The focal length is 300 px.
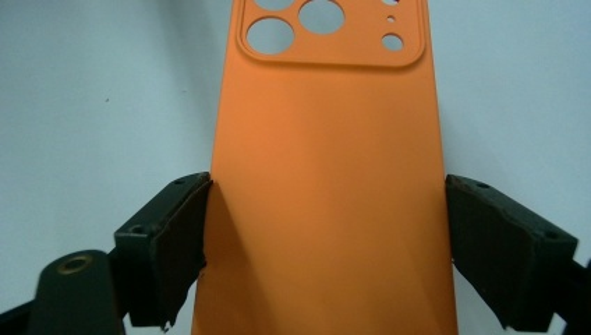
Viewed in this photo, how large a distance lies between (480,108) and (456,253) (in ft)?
0.432

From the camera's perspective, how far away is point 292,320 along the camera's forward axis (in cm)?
7.6

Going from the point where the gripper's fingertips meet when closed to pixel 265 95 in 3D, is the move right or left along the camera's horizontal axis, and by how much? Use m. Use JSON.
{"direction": "left", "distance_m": 0.018}

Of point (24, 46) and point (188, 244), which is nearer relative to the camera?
point (188, 244)

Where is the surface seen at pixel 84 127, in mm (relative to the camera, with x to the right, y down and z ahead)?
(-122, -23, 174)

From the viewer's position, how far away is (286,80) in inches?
3.65

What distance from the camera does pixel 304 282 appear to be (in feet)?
0.256

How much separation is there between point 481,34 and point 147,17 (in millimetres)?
220

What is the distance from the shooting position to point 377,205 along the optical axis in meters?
0.083

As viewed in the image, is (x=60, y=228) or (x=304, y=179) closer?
(x=304, y=179)

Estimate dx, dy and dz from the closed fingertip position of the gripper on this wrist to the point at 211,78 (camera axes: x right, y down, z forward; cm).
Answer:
(-6.0, -6.0, 7.2)

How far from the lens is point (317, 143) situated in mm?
88

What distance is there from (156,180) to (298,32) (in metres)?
0.114

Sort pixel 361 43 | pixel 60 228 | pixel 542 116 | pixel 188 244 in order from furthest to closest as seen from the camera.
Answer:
pixel 542 116, pixel 60 228, pixel 361 43, pixel 188 244

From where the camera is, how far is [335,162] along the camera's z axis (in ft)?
0.284

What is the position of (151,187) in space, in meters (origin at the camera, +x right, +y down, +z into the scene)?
(-0.078, 0.011, 0.163)

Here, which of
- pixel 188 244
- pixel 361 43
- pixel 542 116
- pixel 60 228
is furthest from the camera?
pixel 542 116

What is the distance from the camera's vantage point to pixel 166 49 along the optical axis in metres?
0.191

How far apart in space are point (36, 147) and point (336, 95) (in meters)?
0.178

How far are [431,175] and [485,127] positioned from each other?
0.381 feet

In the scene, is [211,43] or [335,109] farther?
[211,43]

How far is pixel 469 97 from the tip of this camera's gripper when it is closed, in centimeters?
12.7

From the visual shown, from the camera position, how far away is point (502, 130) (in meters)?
0.174

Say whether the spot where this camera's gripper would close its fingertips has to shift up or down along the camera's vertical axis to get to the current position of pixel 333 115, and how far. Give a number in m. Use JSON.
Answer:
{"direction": "up", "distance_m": 0.022}

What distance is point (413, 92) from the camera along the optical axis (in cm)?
9.2

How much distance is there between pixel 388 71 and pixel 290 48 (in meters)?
0.031

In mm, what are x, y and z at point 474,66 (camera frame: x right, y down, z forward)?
(111, -63, 187)
